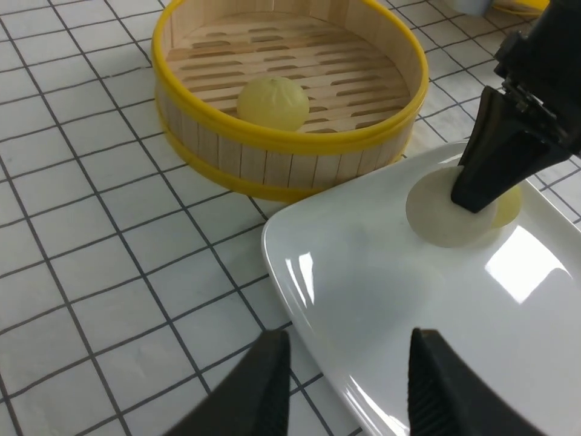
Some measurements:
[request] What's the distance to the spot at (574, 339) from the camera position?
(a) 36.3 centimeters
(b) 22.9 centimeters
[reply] (a) 36.3 centimeters
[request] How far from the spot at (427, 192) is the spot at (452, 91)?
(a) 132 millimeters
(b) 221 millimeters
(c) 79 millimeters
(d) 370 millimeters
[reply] (b) 221 millimeters
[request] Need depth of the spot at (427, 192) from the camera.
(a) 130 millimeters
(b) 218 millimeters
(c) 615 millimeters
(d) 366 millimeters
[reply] (d) 366 millimeters
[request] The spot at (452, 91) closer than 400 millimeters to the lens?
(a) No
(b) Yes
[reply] (a) No
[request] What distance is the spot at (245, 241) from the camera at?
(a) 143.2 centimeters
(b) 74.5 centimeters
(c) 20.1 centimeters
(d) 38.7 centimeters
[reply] (d) 38.7 centimeters
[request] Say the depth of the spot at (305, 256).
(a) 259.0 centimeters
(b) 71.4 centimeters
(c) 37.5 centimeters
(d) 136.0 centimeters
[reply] (c) 37.5 centimeters
